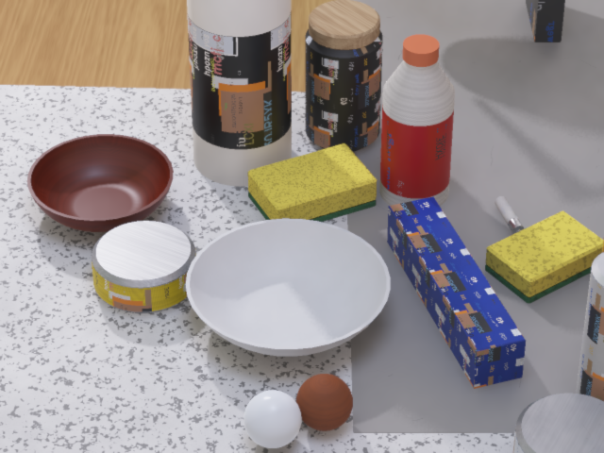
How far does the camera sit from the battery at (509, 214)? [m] 1.61
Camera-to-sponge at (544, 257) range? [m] 1.54
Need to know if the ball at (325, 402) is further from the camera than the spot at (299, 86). nope
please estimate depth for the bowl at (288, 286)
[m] 1.54
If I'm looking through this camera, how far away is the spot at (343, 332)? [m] 1.49
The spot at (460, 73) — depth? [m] 1.80
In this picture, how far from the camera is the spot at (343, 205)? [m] 1.62
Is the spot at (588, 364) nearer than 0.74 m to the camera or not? nope
